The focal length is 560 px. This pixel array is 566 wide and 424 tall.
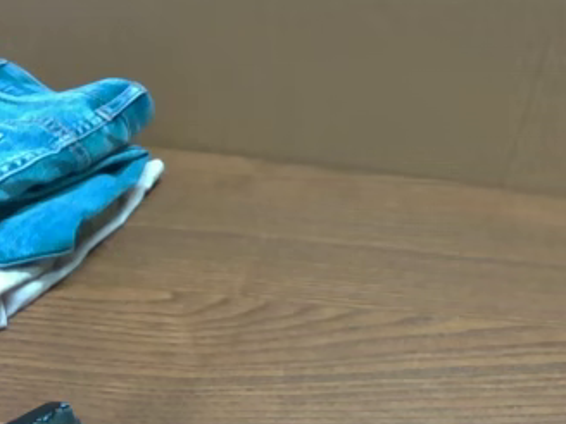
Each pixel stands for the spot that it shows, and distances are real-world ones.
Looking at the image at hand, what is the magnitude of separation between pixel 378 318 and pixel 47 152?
0.834ft

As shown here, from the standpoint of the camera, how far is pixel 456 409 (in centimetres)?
31.9

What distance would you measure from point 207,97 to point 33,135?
0.22 m

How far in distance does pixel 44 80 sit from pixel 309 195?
0.979 ft

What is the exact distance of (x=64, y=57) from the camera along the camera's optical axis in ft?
1.96

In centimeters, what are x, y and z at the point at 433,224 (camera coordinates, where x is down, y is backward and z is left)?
(1.2, -52.1, -14.4)

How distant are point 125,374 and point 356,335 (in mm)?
146

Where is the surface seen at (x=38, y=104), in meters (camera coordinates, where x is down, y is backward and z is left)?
(-0.084, -0.467, 0.188)

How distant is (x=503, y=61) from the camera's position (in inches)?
21.65

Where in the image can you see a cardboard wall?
[489,45]

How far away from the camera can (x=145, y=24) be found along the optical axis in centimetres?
57.1

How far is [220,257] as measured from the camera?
44.6cm

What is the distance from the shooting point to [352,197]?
0.56m

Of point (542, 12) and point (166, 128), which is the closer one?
point (542, 12)

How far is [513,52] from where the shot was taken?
0.54 m

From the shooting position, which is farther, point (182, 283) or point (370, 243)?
point (370, 243)

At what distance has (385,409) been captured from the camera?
316 millimetres

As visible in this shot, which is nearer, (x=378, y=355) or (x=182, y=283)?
(x=378, y=355)
